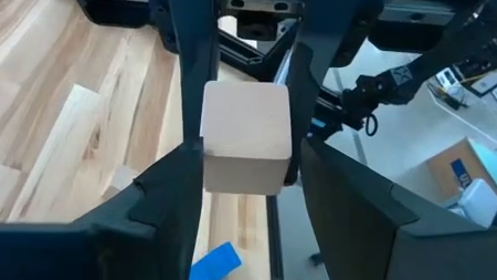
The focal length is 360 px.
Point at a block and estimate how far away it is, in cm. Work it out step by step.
Pixel: (246, 130)
Endpoints: (246, 82), (246, 193)
Apparent span = 193 - 82 = 111 px
Actual span: about 4.0 cm
Depth = focal length * actual span / apparent span = 360 * 4.0 / 111 = 13.0 cm
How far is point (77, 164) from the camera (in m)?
0.411
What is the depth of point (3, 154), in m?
0.372
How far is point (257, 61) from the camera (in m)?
0.724
